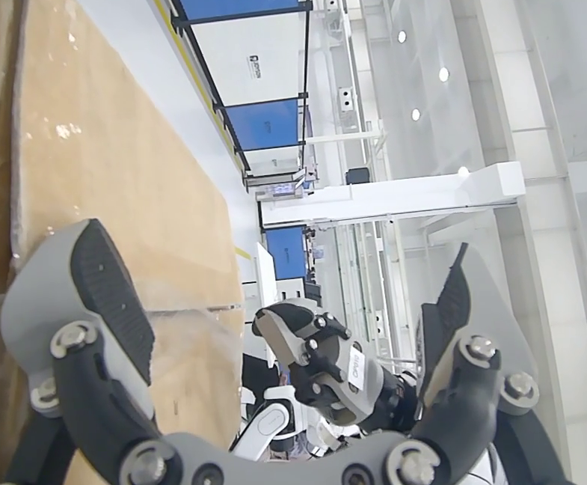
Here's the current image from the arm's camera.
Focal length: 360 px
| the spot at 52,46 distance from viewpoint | 11 cm |
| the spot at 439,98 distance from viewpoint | 611 cm |
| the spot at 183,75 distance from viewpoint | 301 cm |
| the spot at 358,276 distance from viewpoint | 755 cm |
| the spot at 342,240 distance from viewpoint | 755 cm |
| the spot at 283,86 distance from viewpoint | 385 cm |
